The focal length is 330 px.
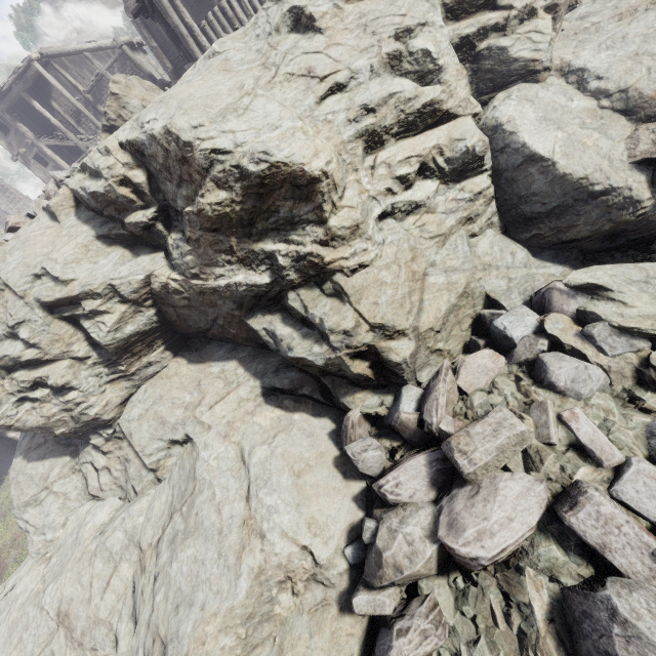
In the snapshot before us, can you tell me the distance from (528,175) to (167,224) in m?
6.60

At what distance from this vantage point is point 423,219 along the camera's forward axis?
582 cm

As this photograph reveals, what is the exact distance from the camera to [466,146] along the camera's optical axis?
5562 millimetres

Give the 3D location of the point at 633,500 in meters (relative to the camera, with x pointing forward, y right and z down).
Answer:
(3.51, 3.27, 1.85)

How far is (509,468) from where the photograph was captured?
4102mm

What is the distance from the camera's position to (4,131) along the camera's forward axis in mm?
24984

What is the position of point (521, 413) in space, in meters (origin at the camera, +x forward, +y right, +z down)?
(4.45, 2.62, 1.16)

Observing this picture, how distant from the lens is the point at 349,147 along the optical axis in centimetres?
535

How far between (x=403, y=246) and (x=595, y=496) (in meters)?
4.07

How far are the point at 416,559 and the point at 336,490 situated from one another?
1.87m

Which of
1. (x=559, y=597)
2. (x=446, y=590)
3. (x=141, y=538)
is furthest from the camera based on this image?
(x=141, y=538)

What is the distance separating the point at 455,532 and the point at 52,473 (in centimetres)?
1041

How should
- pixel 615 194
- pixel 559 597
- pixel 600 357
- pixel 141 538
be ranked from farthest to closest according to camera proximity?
pixel 141 538 > pixel 615 194 > pixel 600 357 > pixel 559 597

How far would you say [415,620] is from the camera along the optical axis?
393cm

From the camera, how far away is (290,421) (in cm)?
669

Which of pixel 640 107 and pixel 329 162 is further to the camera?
pixel 640 107

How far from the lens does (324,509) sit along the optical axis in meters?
5.31

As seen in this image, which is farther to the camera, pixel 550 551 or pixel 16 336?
pixel 16 336

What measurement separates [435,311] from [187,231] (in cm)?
447

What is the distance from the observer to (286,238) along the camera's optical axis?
5.32 m

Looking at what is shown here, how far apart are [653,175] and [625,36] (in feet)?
10.2

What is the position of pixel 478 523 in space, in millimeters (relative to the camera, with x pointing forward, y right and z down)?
(3811, 1745, 2268)

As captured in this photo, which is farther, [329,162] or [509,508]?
[329,162]
